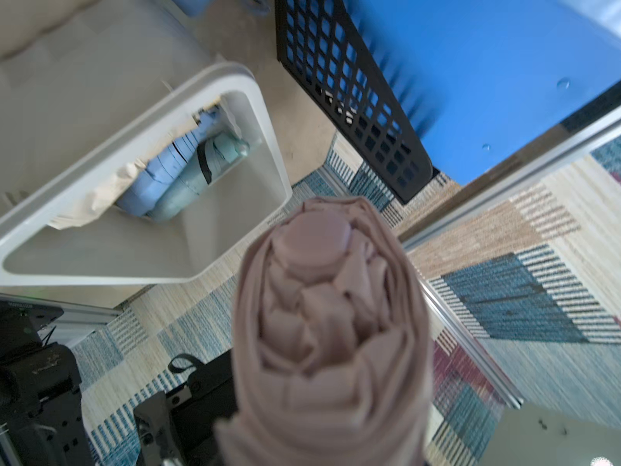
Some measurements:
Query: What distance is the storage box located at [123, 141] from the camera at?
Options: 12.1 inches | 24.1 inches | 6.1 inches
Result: 6.1 inches
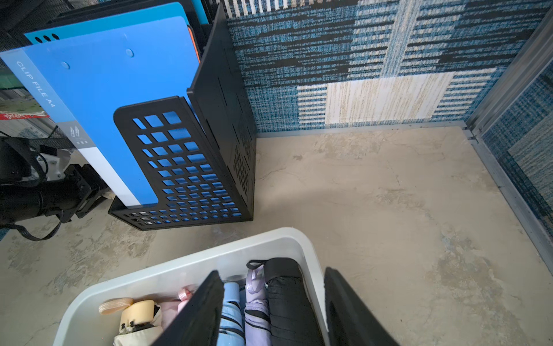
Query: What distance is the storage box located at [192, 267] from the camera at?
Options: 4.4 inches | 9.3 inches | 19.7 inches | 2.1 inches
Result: 9.3 inches
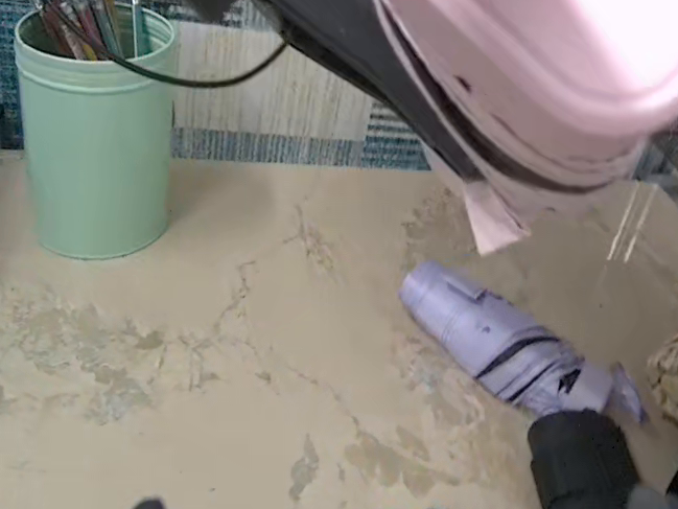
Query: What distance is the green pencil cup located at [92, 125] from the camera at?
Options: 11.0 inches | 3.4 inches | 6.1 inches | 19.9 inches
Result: 19.9 inches
